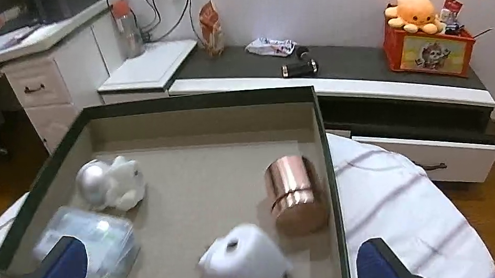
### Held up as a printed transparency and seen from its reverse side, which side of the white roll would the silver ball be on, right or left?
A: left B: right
B

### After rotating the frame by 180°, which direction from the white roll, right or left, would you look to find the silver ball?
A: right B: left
A

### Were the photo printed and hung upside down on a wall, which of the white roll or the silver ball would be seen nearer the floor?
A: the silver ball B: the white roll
A

